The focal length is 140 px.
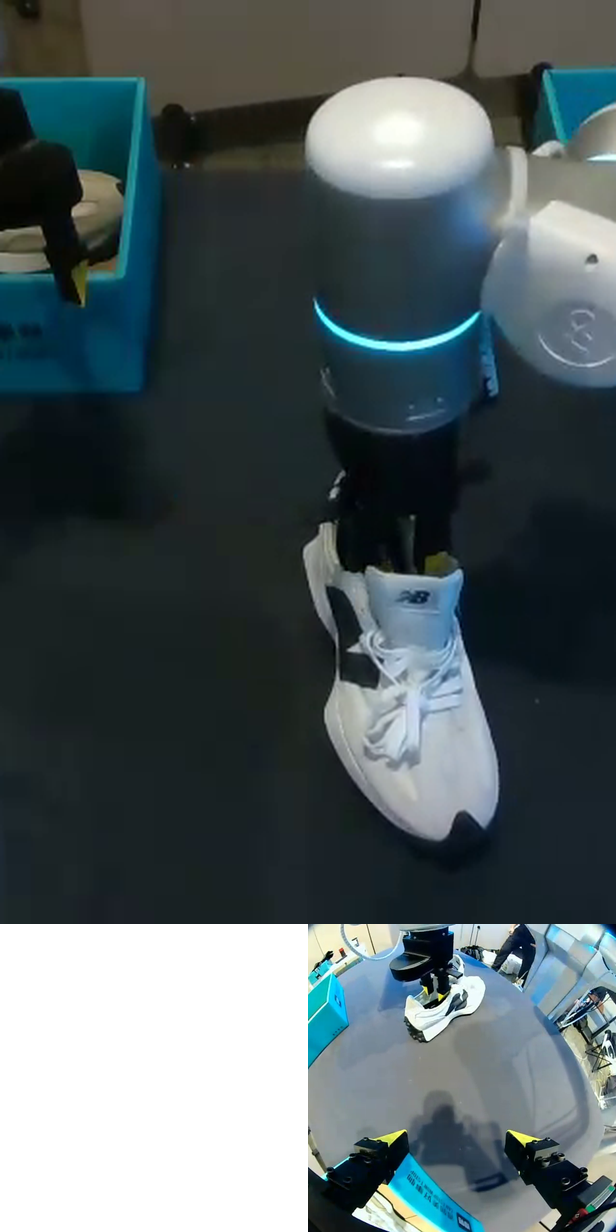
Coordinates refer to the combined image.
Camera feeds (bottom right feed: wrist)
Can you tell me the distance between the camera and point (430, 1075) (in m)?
0.320

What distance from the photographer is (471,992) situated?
33.8 cm

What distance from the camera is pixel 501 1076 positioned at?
33.9cm

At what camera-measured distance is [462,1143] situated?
287 mm

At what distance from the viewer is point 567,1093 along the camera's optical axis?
35.5 centimetres

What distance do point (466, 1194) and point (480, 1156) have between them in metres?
0.119

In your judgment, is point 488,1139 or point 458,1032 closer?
point 488,1139

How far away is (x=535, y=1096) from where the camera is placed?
13.27 inches

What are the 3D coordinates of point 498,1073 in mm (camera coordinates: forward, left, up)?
(340, -94, 12)

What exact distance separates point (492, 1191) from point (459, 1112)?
9.41 inches

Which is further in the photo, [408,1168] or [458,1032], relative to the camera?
[458,1032]

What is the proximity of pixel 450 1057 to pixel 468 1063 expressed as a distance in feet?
0.150

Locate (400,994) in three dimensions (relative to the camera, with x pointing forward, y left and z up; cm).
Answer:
(38.0, 21.3, 29.5)

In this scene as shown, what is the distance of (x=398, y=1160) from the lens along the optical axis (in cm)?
7.9

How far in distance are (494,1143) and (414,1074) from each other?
0.254 metres

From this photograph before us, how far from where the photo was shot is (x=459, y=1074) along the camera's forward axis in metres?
0.328

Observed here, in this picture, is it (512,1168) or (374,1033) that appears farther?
(374,1033)
